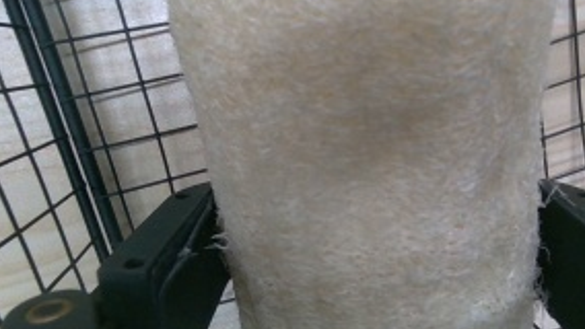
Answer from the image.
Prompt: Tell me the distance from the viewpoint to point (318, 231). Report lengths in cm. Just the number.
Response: 5.7

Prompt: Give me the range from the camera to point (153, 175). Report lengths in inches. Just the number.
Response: 4.9

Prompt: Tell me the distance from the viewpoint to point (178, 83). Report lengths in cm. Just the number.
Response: 12.0

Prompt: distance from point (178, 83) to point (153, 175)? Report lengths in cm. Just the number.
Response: 2.6

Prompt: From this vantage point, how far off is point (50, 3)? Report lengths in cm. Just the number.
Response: 11.5

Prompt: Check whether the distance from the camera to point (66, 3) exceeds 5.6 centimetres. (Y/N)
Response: Y

